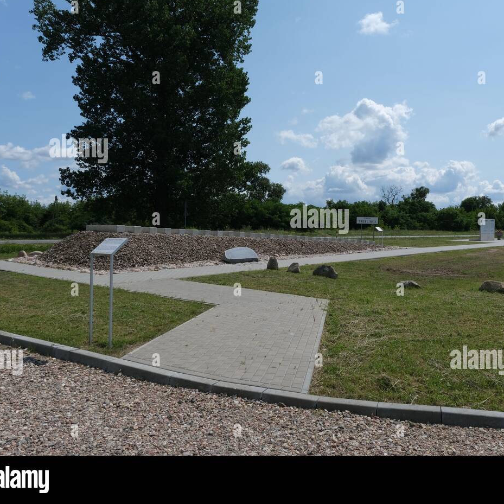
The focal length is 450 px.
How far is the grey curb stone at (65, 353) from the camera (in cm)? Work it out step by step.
Endpoints: (53, 344), (75, 350)
Physical span ≈ 31.4 cm
Span in the image = √((75 - 53)² + (350 - 344)²) = 23 px
Distance = focal length × physical span / span in the image = 450 × 31.4 / 23 = 614.3 cm
